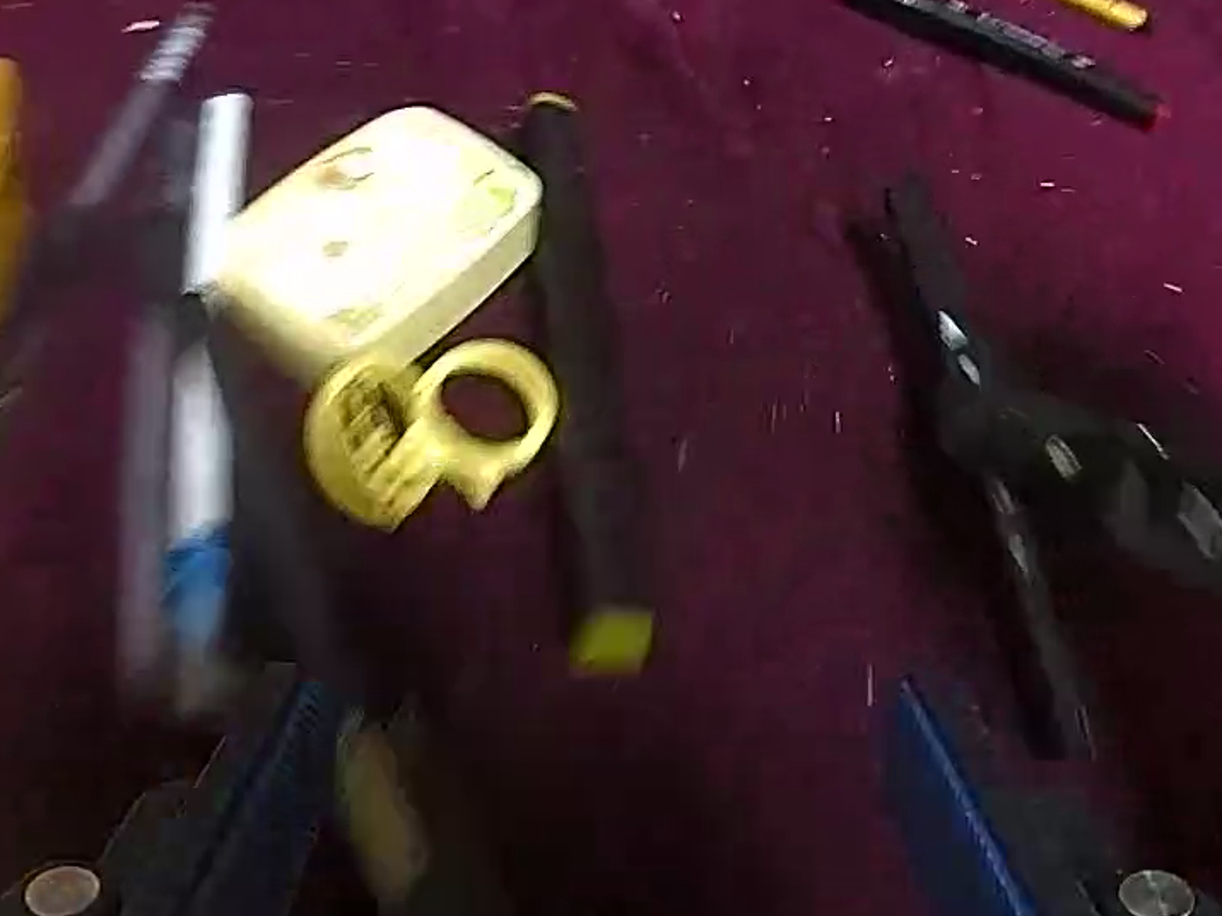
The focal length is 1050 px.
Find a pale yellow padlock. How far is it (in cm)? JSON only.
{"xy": [381, 436], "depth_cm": 19.8}
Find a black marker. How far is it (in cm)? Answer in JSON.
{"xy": [932, 19], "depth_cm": 35.0}
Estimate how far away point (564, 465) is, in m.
0.20
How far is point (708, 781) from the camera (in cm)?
18.4
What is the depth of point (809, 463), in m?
0.23
